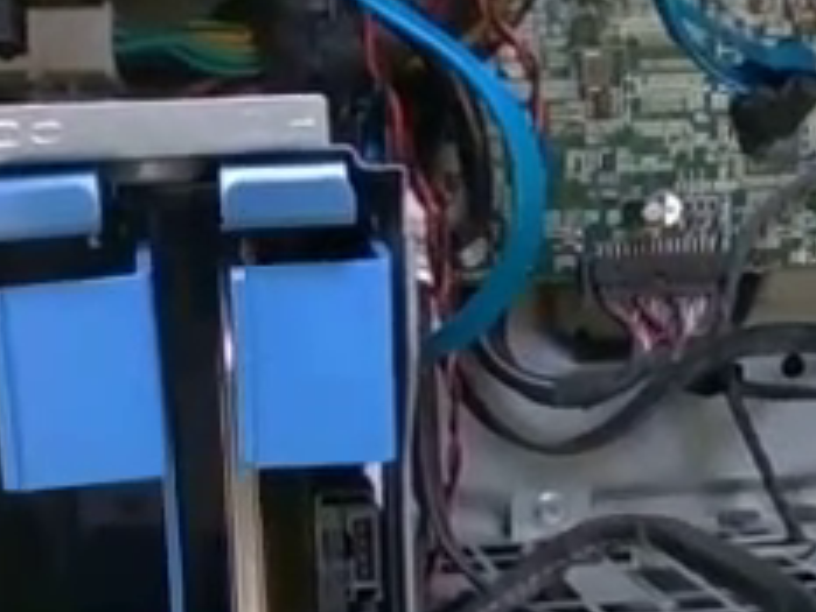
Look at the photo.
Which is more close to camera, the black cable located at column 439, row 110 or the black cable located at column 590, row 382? the black cable located at column 439, row 110
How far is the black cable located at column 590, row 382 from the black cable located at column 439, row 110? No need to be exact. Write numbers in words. ninety-four millimetres
